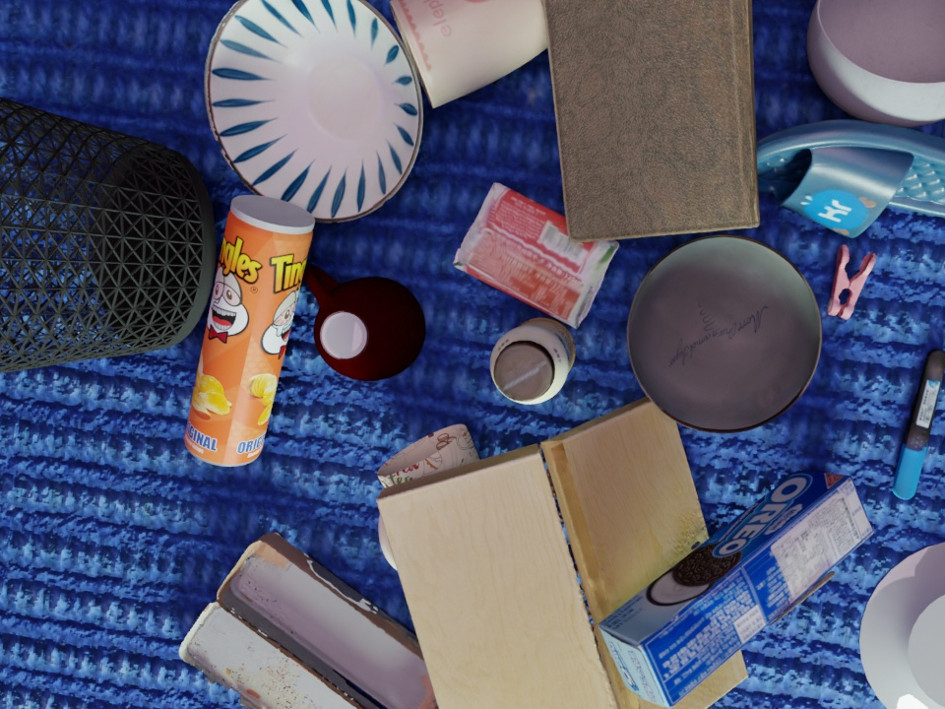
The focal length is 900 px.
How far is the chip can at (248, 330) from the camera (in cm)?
71.4
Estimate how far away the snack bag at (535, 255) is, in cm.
72.6
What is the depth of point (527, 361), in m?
0.64
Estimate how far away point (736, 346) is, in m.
0.68
